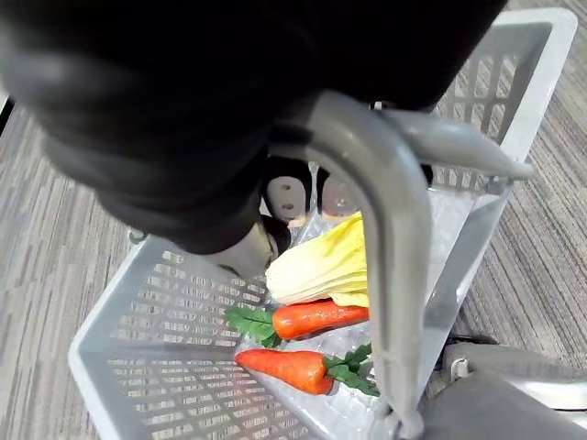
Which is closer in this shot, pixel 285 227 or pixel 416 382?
pixel 416 382

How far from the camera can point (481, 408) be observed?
18.5cm

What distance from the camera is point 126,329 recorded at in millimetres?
285

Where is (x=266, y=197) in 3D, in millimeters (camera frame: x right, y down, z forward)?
(-7, -13, 104)

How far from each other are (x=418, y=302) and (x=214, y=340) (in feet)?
1.142

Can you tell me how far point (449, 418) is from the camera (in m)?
0.179

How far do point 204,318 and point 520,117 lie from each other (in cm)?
35.8

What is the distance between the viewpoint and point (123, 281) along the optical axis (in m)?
0.276

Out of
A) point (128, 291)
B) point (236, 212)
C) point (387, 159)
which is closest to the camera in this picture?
point (387, 159)

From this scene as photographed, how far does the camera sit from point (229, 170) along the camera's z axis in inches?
2.54

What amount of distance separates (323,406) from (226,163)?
1.164 ft

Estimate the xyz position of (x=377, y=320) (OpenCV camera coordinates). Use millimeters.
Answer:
(24, 24, 74)

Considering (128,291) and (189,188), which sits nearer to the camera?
(189,188)

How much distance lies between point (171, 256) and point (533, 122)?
32.3 cm

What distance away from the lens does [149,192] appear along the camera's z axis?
61mm

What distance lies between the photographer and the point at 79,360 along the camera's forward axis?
0.816 ft

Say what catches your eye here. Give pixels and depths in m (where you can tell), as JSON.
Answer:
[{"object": "pale yellow cabbage", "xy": [320, 265]}, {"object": "grey plastic basket", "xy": [157, 312], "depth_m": 0.306}, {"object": "basket handle", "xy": [391, 228], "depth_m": 0.059}]

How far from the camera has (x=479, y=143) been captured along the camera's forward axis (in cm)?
7.4
